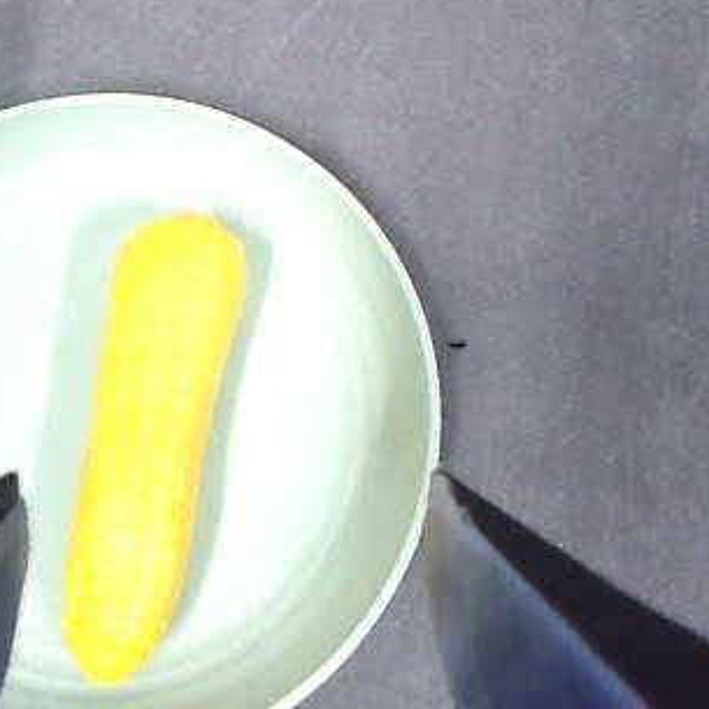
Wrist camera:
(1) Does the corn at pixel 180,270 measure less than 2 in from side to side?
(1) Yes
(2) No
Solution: 1
